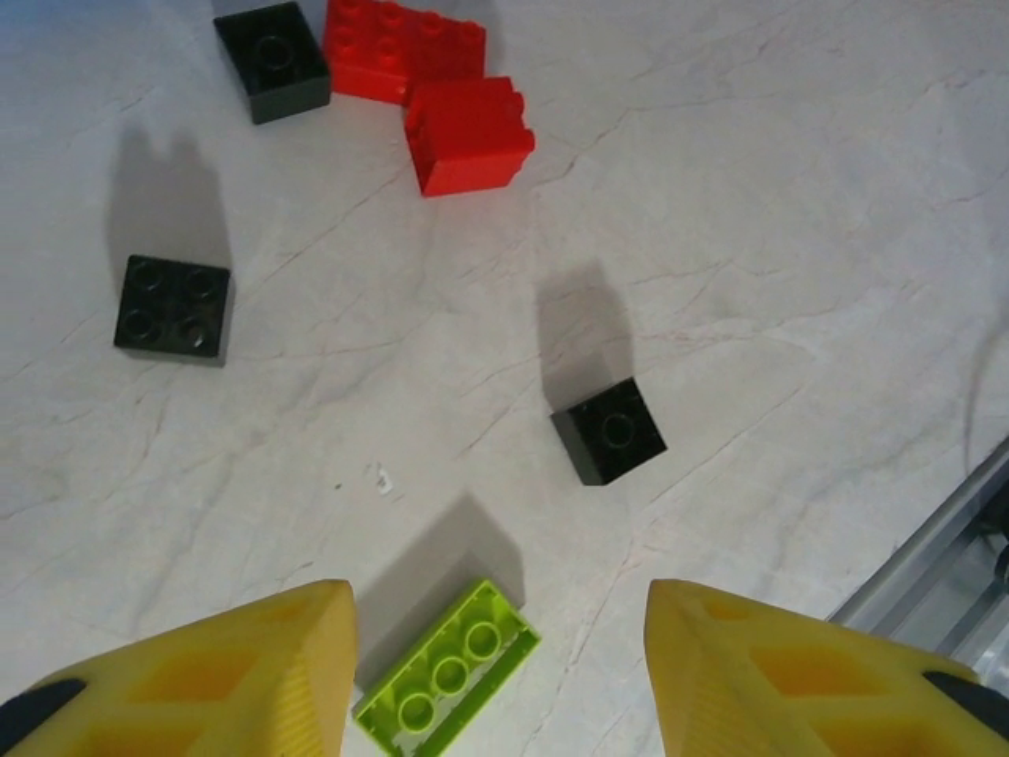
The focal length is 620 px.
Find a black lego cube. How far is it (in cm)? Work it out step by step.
Position in the image: (607, 432)
Edges: (569, 454), (650, 415)
Span in pixels = sqrt((650 - 569)^2 + (454 - 415)^2) = 90 px
Actual span: about 3.5 cm
Depth = focal length * actual span / span in pixels = 620 * 3.5 / 90 = 24.1 cm
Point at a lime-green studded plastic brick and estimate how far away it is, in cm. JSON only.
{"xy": [421, 705], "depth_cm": 21.2}
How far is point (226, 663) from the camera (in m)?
0.070
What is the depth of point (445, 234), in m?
0.254
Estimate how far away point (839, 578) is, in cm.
28.4
